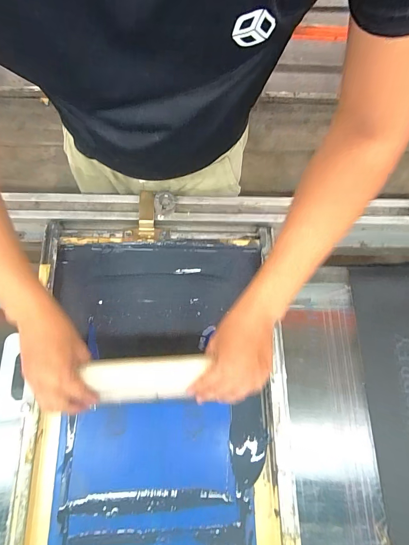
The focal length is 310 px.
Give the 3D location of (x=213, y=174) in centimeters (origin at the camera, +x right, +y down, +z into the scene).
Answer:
(1.3, -17.7, 55.7)

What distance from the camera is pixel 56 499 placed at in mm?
430

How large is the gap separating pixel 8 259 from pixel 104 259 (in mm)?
204

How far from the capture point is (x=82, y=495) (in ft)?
1.432

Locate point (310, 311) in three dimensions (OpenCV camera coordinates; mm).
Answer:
(184, 69, 572)

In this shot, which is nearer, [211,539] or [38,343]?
[38,343]

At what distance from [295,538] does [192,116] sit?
21.85 inches

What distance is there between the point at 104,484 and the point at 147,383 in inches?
6.86

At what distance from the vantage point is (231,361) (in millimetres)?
374

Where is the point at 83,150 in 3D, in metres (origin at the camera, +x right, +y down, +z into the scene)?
(-0.195, -0.195, 0.470)

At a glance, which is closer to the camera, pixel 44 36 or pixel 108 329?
pixel 44 36

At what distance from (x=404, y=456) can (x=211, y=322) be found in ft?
1.198

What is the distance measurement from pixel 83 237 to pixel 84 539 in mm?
452

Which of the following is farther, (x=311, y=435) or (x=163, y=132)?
(x=311, y=435)

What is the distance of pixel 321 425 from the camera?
0.503m

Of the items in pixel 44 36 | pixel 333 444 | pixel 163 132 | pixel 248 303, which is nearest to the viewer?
pixel 44 36

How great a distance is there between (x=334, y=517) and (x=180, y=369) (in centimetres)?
32.0

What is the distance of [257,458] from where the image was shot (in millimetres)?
477

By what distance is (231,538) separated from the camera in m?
0.451

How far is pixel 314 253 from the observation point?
0.358 m

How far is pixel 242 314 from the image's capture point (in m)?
0.392

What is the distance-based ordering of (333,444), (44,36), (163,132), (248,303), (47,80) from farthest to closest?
1. (333,444)
2. (248,303)
3. (163,132)
4. (47,80)
5. (44,36)

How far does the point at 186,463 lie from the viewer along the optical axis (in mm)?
472
